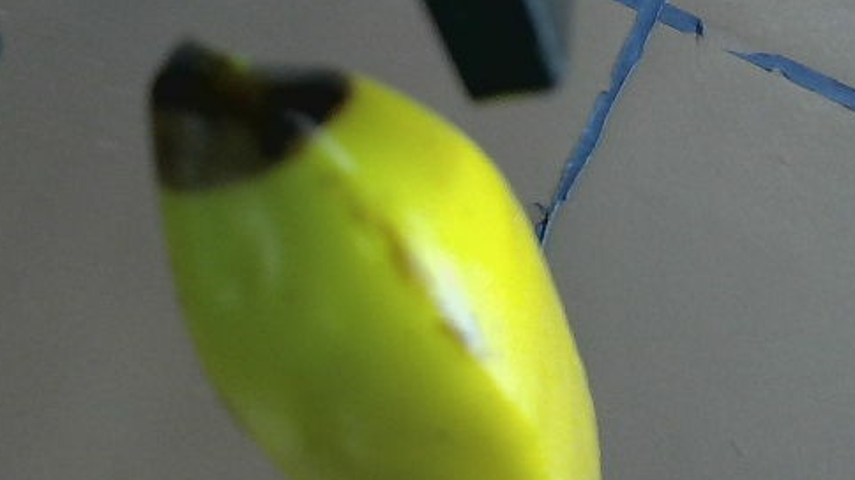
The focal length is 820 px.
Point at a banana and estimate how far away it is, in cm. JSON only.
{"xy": [373, 307], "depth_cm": 9.9}
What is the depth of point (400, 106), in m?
0.12
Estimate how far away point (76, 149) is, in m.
0.35
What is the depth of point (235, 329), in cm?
9.8
